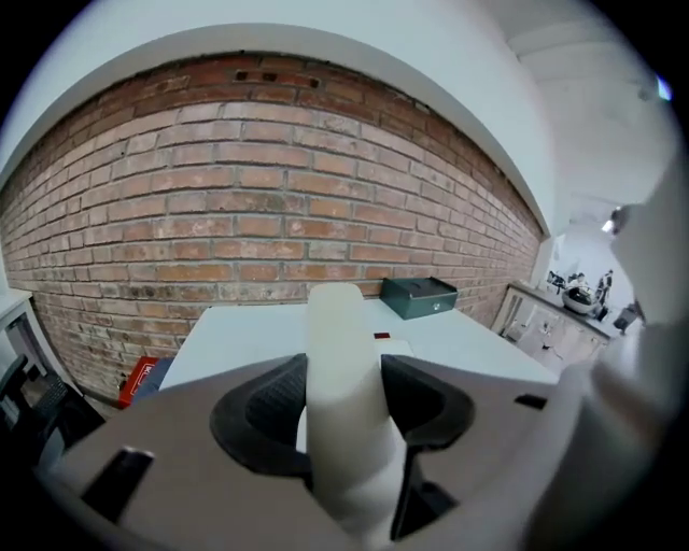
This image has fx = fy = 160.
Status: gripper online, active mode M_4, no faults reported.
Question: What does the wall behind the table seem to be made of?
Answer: Reddish brick

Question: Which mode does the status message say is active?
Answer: The active mode is M_4.

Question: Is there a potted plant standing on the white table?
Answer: No, there is no potted plant on the table.

Question: Depth to the spot located at column 340, row 344, please. Report lengths in cm.
Answer: From the lens, the spot located at column 340, row 344 is about 9.8 cm away.

Question: Given point column 324, row 350 and point column 467, row 234, return the one farther from the camera.
Answer: For point column 324, row 350 versus point column 467, row 234, the deeper object is point column 467, row 234.

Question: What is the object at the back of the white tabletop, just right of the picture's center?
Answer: A dark green box

